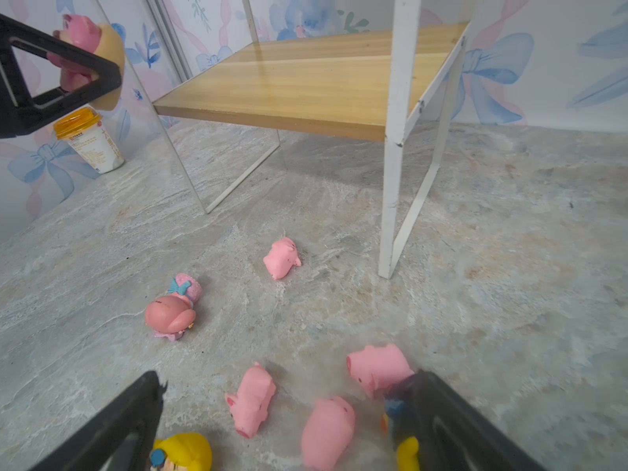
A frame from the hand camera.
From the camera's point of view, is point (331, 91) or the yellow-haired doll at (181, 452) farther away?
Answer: Point (331, 91), it's more distant.
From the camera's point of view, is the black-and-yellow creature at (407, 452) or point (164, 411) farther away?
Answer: Point (164, 411), it's more distant.
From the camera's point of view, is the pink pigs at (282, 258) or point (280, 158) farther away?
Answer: Point (280, 158), it's more distant.
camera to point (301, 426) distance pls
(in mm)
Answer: 210 millimetres or so.
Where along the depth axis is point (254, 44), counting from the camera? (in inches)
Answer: Point (254, 44) sits about 15.3 inches away.
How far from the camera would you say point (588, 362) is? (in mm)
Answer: Somewhere near 219 millimetres.
